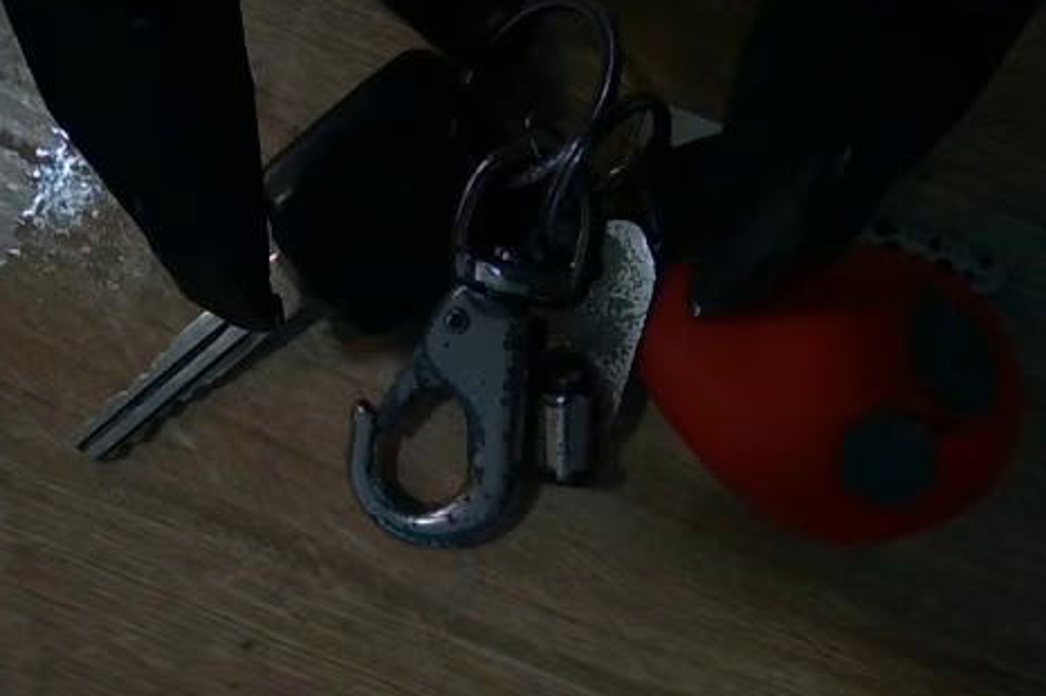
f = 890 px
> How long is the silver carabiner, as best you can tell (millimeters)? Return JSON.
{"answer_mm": 34}
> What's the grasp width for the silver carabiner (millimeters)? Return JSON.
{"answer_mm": 24}
